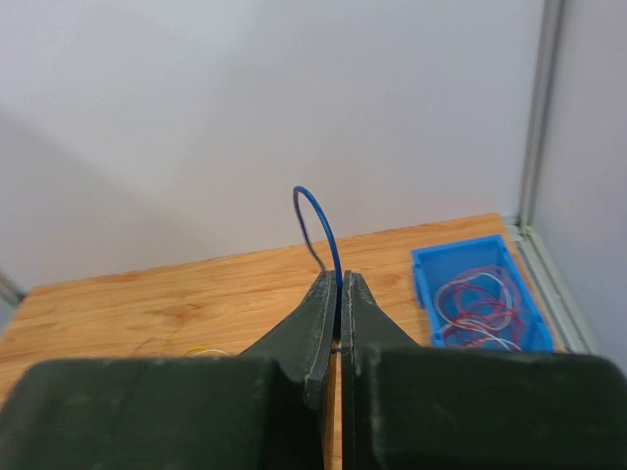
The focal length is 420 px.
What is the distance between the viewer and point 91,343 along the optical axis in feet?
2.86

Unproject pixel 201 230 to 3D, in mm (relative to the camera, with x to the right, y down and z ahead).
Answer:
(-238, -11, 915)

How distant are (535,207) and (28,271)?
1.14 m

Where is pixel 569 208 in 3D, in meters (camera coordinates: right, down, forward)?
(0.429, -0.044, 0.677)

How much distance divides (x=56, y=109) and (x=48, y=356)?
489 millimetres

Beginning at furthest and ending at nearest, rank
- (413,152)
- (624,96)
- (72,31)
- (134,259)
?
(134,259), (413,152), (72,31), (624,96)

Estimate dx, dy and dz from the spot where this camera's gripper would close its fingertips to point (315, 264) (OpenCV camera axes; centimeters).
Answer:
(-0.3, 4.4, 74.0)

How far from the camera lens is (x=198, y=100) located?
2.344 feet

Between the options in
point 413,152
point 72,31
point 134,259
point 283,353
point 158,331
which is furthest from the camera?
point 134,259

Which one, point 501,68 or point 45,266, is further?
point 45,266

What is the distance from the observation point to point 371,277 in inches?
32.56

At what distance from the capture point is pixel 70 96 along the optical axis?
0.71 meters

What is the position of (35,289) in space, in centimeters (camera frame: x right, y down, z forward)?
(-66.1, 13.0, 103.6)

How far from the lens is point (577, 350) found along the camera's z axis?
65.7 centimetres

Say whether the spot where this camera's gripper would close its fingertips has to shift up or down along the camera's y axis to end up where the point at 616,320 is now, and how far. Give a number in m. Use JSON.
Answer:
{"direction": "down", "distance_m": 0.108}

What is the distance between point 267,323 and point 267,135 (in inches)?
13.71

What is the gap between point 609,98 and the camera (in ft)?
1.69

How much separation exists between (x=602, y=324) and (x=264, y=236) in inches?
25.54

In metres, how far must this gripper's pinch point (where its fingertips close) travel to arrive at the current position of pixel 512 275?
0.56

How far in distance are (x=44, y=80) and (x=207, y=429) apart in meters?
0.83

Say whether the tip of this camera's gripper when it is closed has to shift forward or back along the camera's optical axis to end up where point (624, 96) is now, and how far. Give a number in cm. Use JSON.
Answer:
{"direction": "forward", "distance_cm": 33.5}

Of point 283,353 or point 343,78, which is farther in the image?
point 343,78

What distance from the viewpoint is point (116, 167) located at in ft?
2.65

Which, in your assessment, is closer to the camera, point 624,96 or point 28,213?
point 624,96

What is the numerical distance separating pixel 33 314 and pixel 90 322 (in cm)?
16.3

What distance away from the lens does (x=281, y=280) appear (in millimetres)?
877

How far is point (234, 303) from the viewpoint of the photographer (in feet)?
2.83
